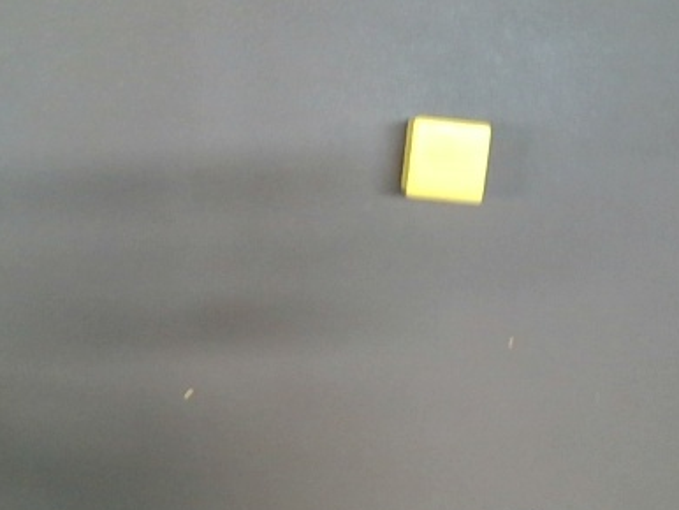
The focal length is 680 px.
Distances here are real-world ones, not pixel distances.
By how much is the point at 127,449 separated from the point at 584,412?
35.4 centimetres

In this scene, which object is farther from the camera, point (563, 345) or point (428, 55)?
point (563, 345)

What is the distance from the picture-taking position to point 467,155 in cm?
42.9

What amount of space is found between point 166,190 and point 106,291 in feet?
0.29

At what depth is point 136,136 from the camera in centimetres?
48.1

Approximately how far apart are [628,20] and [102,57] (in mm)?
356

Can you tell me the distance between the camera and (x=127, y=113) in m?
0.48

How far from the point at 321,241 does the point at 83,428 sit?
0.24 m

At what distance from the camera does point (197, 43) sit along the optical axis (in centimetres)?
46.8

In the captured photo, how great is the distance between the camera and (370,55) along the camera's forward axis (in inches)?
18.36

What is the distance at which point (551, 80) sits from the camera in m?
0.47

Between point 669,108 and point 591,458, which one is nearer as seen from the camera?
point 669,108

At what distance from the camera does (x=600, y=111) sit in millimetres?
469

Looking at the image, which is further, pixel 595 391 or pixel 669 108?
pixel 595 391

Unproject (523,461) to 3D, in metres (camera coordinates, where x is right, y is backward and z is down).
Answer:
(0.143, -0.519, 0.161)

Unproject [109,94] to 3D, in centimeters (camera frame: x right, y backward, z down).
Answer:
(-15.8, -47.6, -11.1)

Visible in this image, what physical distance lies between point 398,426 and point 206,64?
29.8 centimetres

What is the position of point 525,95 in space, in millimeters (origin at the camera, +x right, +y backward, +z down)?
(127, -468, -109)

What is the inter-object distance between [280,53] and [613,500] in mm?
422

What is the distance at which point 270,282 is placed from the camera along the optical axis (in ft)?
1.63

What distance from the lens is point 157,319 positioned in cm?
50.6
